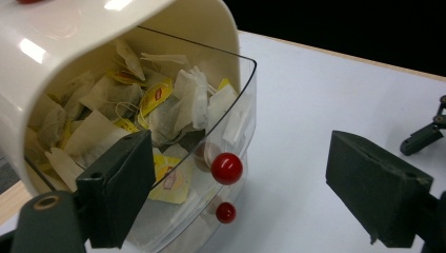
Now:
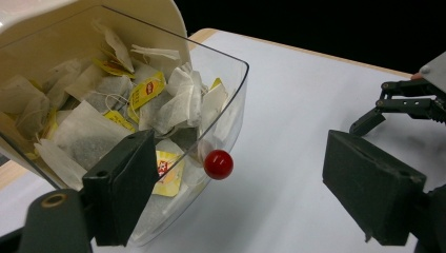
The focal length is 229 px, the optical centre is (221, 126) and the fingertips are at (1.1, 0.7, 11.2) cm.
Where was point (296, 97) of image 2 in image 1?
[331, 107]
